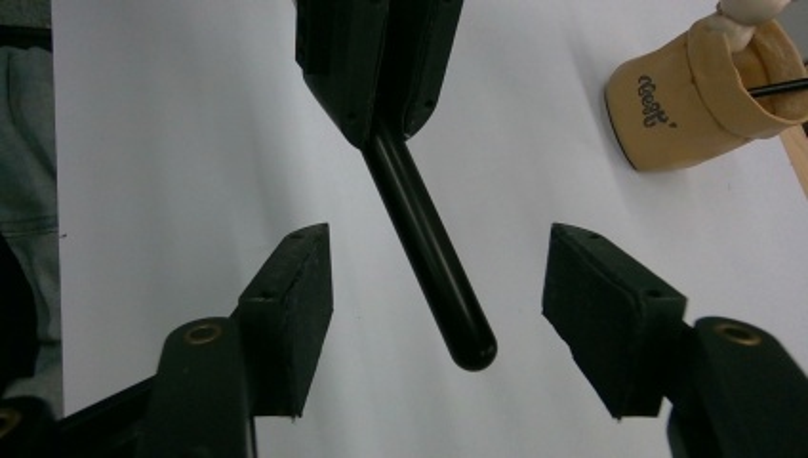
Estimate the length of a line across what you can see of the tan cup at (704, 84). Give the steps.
Physical size: about 7.2 cm
Edge pixels: (686, 34), (728, 150)
Size in pixels = sqrt((728 - 686)^2 + (150 - 34)^2) = 123 px
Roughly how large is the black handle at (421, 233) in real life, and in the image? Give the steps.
Physical size: about 6.7 cm
Edge pixels: (374, 129), (482, 367)
Size in pixels = sqrt((482 - 374)^2 + (367 - 129)^2) = 261 px
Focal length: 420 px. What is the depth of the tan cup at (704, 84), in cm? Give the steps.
Distance = focal length * physical size / size in pixels = 420 * 7.2 / 123 = 24.6 cm
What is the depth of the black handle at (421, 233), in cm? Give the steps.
Distance = focal length * physical size / size in pixels = 420 * 6.7 / 261 = 10.8 cm
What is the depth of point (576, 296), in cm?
8.5
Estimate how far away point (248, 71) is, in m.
0.202
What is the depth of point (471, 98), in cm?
24.7
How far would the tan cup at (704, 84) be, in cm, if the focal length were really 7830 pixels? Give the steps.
Distance = focal length * physical size / size in pixels = 7830 * 7.2 / 123 = 458.3 cm
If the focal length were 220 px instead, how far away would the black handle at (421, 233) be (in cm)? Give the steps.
Distance = focal length * physical size / size in pixels = 220 * 6.7 / 261 = 5.6 cm
